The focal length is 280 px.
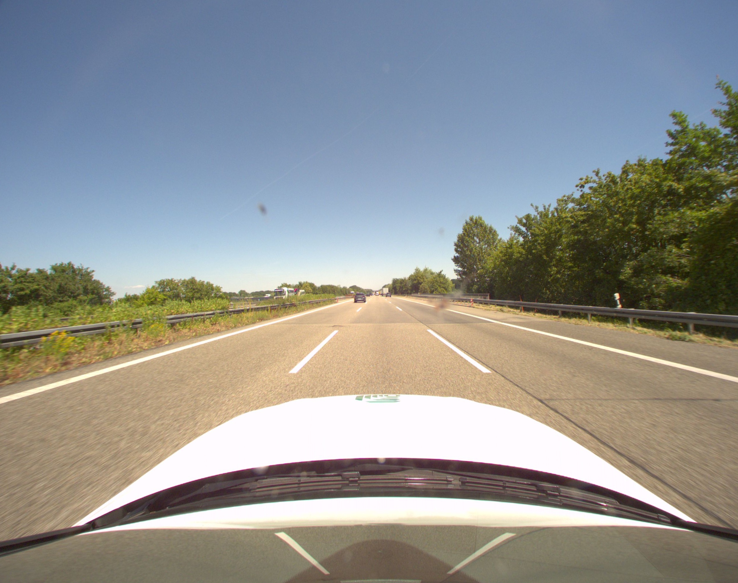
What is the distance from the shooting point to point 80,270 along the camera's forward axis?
32555 millimetres

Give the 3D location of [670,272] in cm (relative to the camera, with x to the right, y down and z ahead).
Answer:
(1499, -87, 1395)

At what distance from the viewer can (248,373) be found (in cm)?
536

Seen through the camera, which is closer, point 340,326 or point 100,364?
point 100,364

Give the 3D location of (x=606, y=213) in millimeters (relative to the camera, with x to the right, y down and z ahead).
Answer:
(12390, -4021, 14714)

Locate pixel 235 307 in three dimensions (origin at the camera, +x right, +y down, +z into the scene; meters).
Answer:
(-8.87, 1.13, 17.60)

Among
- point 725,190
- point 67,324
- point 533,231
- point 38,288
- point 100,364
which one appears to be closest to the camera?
point 100,364

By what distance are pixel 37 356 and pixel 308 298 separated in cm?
2844

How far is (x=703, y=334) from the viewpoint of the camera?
9386mm

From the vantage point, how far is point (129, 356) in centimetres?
694

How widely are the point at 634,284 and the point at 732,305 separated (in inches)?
163

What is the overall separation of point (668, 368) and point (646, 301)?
11.3 meters

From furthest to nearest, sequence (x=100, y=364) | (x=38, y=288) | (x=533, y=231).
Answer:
1. (x=38, y=288)
2. (x=533, y=231)
3. (x=100, y=364)

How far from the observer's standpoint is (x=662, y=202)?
1294 cm

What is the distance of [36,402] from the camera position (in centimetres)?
404

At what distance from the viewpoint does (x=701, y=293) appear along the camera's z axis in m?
9.94

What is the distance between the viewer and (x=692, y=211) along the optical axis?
11.2 meters

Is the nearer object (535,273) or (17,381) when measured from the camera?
(17,381)

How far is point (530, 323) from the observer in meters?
12.8

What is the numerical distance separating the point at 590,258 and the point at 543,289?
4827 millimetres

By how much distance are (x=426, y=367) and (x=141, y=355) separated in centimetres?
722

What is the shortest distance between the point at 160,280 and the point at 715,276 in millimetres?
54101

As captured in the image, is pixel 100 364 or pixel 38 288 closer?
pixel 100 364
